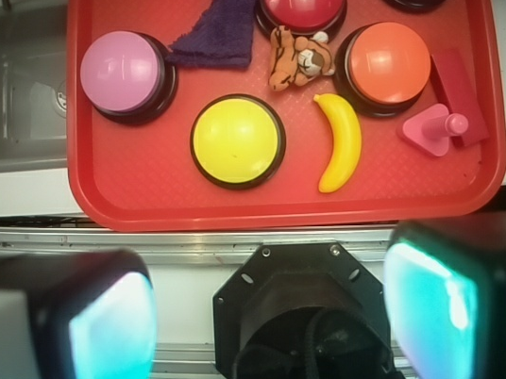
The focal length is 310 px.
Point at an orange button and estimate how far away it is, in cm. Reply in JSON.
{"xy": [390, 63], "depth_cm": 25.9}
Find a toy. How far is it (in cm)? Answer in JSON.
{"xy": [296, 59], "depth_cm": 26.6}
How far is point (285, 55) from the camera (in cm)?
26.5
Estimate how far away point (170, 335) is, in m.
0.278
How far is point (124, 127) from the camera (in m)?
0.287
